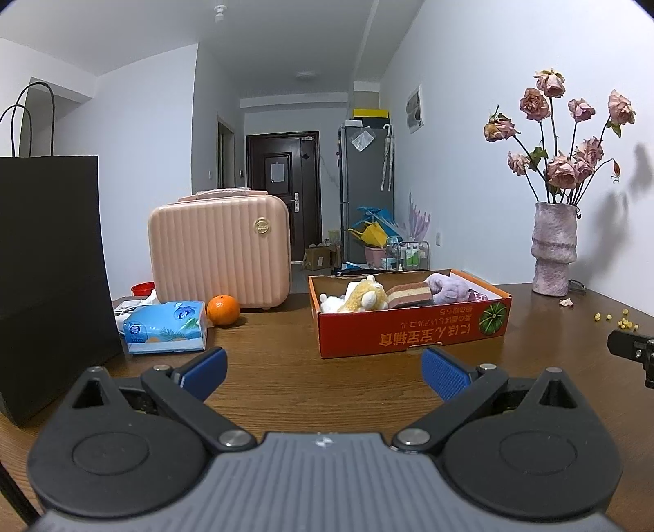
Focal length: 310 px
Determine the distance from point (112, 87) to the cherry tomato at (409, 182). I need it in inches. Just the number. not in view
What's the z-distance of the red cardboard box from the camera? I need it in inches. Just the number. 17.0
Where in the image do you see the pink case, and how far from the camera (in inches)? (220, 249), 23.1 inches
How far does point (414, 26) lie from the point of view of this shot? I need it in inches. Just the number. 71.7
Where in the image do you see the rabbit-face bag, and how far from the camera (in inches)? can't see any rabbit-face bag
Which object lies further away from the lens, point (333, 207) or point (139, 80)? point (333, 207)
